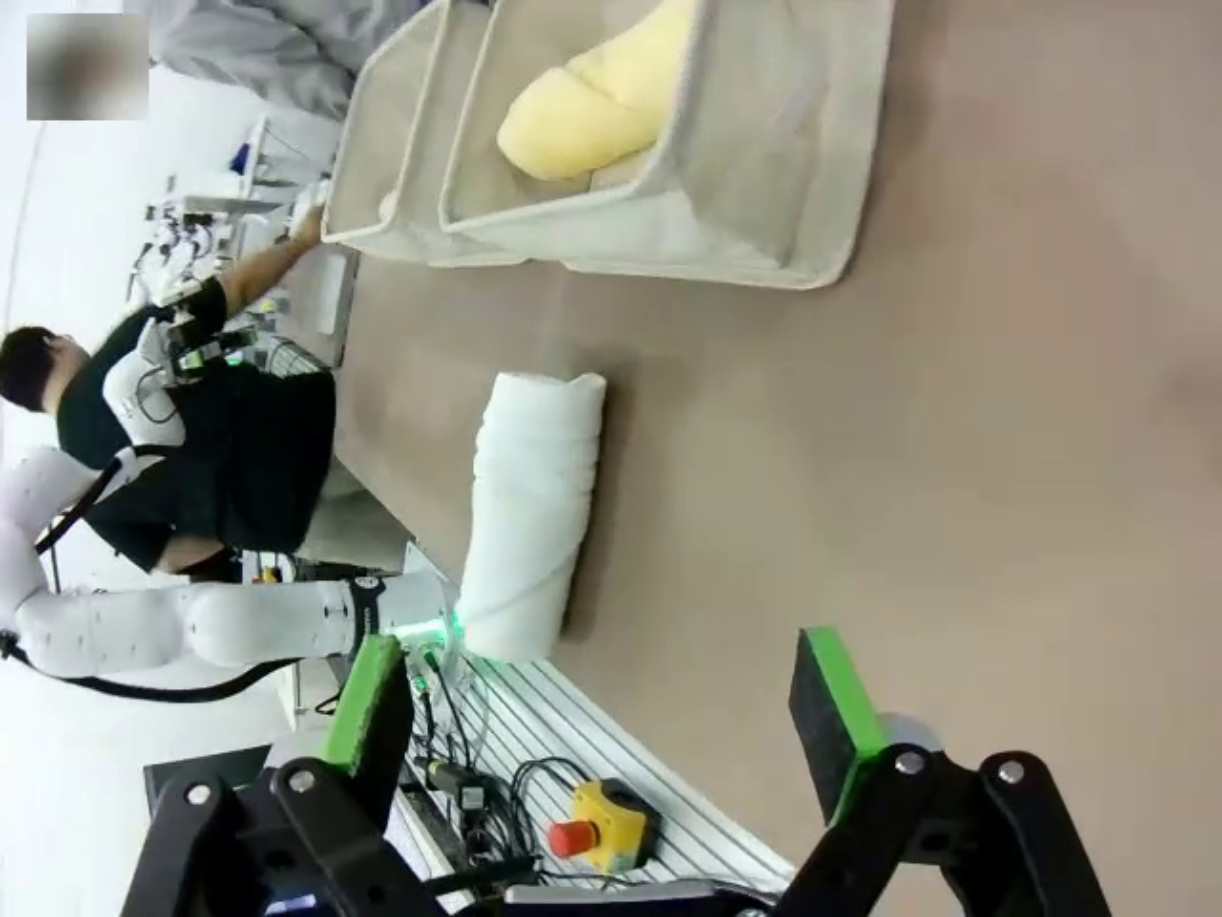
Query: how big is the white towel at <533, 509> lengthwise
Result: 205 mm
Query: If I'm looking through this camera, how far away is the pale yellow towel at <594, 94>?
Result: 404 mm
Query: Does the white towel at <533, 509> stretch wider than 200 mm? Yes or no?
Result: no
